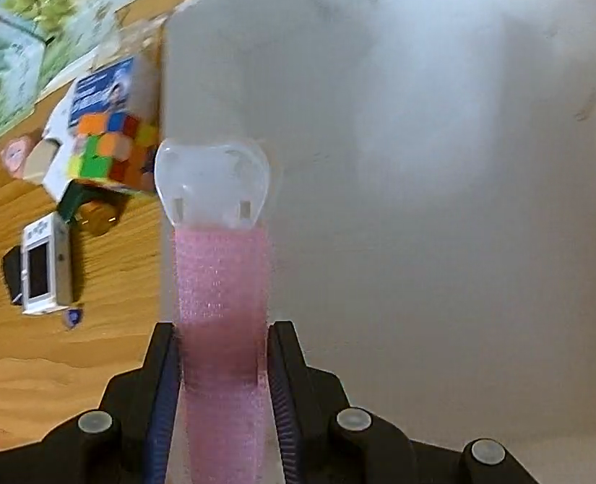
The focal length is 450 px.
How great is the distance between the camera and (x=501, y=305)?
22.9 cm

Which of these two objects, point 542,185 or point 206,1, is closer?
point 542,185

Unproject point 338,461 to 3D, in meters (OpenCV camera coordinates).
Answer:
(0.009, 0.040, 0.075)

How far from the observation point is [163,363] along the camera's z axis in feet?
0.317

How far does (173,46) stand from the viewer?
10.87 inches

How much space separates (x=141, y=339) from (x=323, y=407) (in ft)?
0.904

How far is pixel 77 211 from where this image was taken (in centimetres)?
33.6

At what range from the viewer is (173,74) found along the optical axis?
273 mm

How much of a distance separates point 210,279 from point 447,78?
0.225 metres

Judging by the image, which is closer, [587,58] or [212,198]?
[212,198]

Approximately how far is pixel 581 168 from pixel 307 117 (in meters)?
0.183

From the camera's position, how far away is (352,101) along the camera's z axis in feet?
0.937

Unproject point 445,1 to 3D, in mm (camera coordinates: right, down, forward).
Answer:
(108, -163, 266)

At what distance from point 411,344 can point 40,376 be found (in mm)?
349

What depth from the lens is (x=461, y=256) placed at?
0.243 m

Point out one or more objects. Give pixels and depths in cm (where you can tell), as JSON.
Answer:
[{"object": "white bin", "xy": [472, 144], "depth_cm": 24.9}, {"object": "pink hair roller", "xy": [222, 318], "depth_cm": 10.9}, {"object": "clear plastic clip", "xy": [212, 177]}]

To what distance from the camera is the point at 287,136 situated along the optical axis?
0.986 ft

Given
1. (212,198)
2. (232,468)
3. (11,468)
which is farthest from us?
(232,468)
